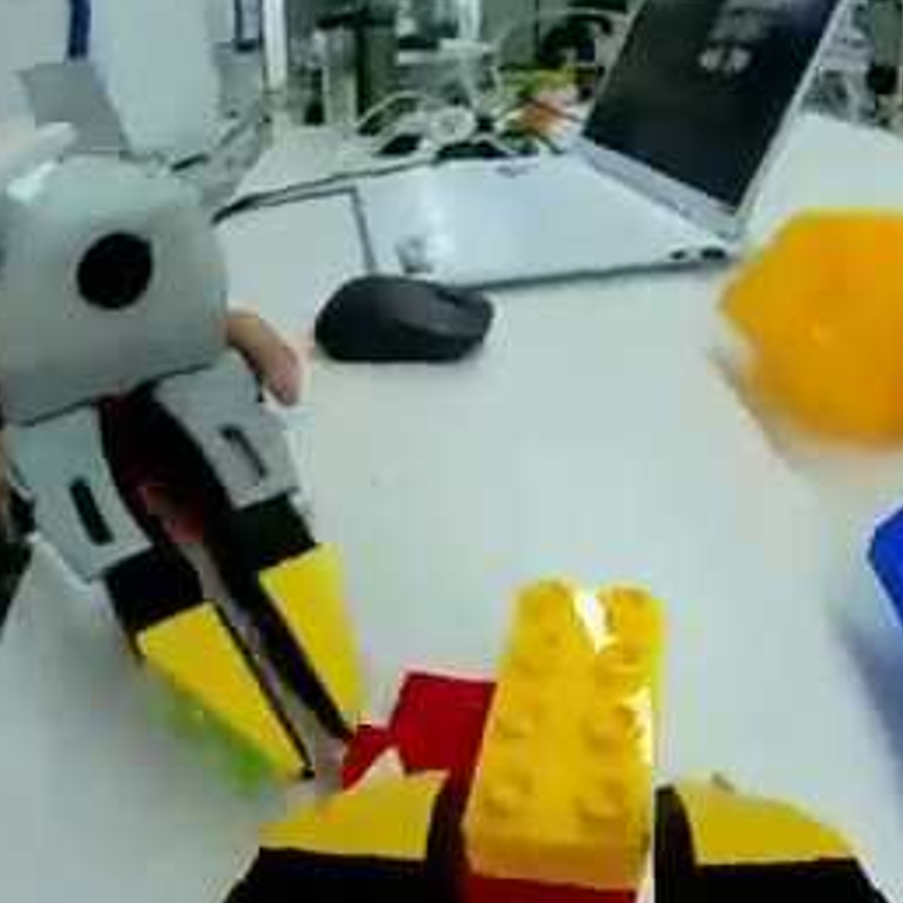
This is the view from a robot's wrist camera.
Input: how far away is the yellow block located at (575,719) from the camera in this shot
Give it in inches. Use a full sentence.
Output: The yellow block located at (575,719) appears at a camera distance of 4.9 inches.
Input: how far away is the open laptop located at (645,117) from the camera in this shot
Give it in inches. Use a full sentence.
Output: The open laptop located at (645,117) appears at a camera distance of 24.8 inches.
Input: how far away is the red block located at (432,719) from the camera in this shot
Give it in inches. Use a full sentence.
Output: The red block located at (432,719) appears at a camera distance of 6.6 inches.
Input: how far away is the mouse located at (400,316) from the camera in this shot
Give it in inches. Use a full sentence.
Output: The mouse located at (400,316) appears at a camera distance of 14.6 inches.
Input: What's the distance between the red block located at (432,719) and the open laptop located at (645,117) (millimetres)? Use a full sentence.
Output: The 3D distance between the red block located at (432,719) and the open laptop located at (645,117) comes to 597 millimetres.
